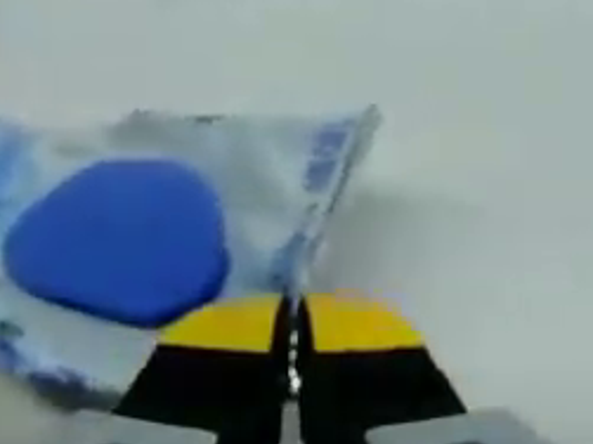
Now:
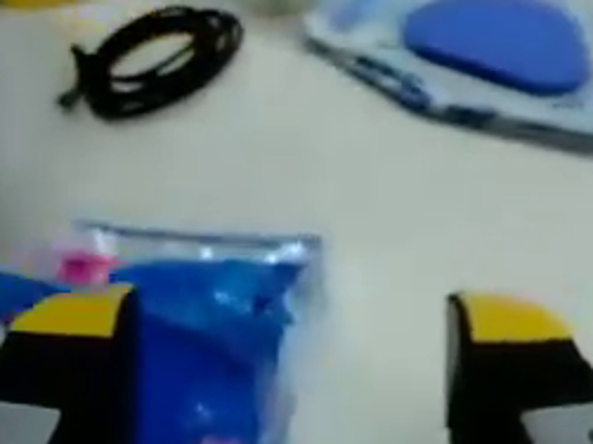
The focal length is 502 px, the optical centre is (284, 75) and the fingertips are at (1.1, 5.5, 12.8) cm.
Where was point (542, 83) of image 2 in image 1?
[152, 311]
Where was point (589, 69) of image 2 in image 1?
[224, 258]
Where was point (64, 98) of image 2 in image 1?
out of view
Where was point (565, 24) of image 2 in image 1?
[194, 190]
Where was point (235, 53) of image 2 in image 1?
out of view
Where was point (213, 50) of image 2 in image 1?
out of view
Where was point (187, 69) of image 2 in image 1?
out of view
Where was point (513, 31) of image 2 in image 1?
[125, 228]
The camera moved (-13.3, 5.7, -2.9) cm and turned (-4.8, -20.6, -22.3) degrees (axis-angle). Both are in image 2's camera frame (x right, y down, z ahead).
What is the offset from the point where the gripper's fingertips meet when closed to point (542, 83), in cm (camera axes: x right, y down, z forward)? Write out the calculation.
Match in image 1: (152, 311)
Lens distortion: too large to triangulate
Depth ≈ 22.0 cm
Right of the camera ≈ 12.5 cm
Down from the camera ≈ 0.4 cm
From the fingertips = (right, down, depth) − fingertips = (12.5, 0.4, 22.0) − (1.1, 5.5, 12.8) = (11.4, -5.1, 9.2) cm
Between the fingers? no
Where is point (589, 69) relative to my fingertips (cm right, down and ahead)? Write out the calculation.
Match in image 1: (224, 258)
Lens distortion: too large to triangulate
Depth ≈ 21.8 cm
Right of the camera ≈ 15.3 cm
Down from the camera ≈ -0.3 cm
From the fingertips = (right, down, depth) − fingertips = (15.3, -0.3, 21.8) − (1.1, 5.5, 12.8) = (14.2, -5.8, 9.0) cm
Between the fingers? no
